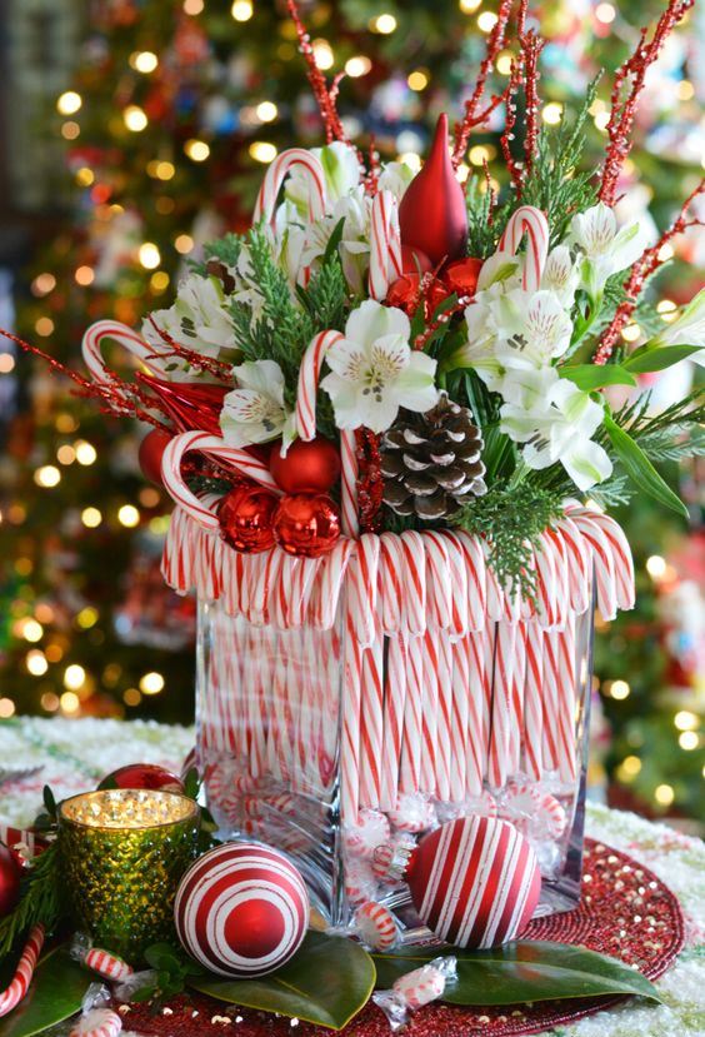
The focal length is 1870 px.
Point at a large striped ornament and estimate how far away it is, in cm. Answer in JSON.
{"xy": [241, 910], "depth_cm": 82.2}
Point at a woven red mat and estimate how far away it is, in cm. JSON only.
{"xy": [593, 926], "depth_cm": 92.4}
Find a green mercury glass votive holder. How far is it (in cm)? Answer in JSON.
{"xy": [126, 863], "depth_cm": 84.3}
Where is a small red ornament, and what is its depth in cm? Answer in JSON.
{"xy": [435, 205], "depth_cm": 90.8}
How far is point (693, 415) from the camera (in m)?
0.92
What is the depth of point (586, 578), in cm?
90.6
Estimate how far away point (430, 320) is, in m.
0.87
